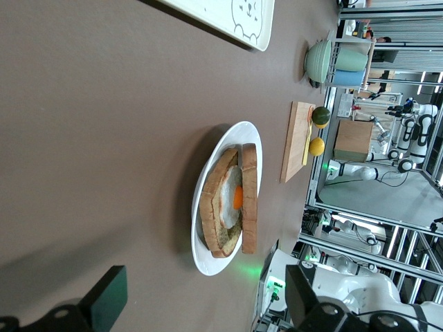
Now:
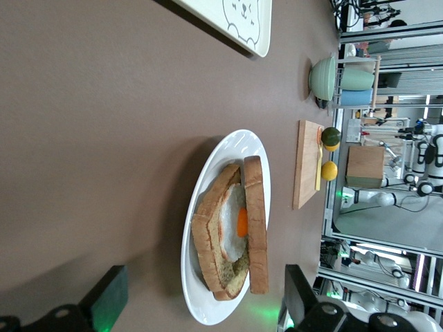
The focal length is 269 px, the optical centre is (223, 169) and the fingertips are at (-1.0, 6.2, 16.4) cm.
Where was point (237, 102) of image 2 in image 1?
[238, 92]
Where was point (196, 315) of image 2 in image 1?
[199, 267]
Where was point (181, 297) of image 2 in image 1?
[187, 254]
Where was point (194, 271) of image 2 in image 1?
[198, 235]
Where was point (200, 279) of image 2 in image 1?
[202, 241]
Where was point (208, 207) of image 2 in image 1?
[212, 186]
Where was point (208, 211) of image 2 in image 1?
[212, 190]
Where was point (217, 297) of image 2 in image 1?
[215, 255]
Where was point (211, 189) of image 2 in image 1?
[214, 170]
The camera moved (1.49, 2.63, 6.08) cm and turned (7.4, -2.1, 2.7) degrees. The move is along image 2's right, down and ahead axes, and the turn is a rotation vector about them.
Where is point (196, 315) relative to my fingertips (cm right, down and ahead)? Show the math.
In image 1: (199, 267)
Lens distortion: small
Corrected for the turn = (199, 267) rotated by (-7.4, 2.1, -2.7) degrees = (214, 309)
Parallax in x = 214 − 196 = 18 px
Pixels from centre = 214 − 223 = -9 px
Depth = (focal length × move right − pixels from centre × move ahead) ÷ parallax = (269 × 1.49 − (-9) × 6.08) ÷ 18 = (400.81 − (-54.72)) ÷ 18 = 455.53 ÷ 18 = 25.3 cm
Right of the camera ≈ -2.6 cm
Down from the camera ≈ 13.9 cm
From the fingertips = (right, down, depth) − fingertips = (-2.6, 13.9, 25.3) − (-1.0, 6.2, 16.4) = (-1.6, 7.7, 8.9) cm
If I closed now, would that point be between the fingertips? no
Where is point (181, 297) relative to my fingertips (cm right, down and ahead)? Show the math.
In image 1: (187, 254)
Lens distortion: small
Corrected for the turn = (187, 254) rotated by (-7.4, 2.1, -2.7) degrees = (200, 295)
Parallax in x = 200 − 181 = 19 px
Pixels from centre = 200 − 223 = -23 px
Depth = (focal length × move right − pixels from centre × move ahead) ÷ parallax = (269 × 1.49 − (-23) × 6.08) ÷ 19 = (400.81 − (-139.84)) ÷ 19 = 540.65 ÷ 19 = 28.5 cm
Right of the camera ≈ -4.6 cm
Down from the camera ≈ 13.7 cm
From the fingertips = (right, down, depth) − fingertips = (-4.6, 13.7, 28.5) − (-1.0, 6.2, 16.4) = (-3.6, 7.5, 12.1) cm
If I closed now, would that point be between the fingertips? no
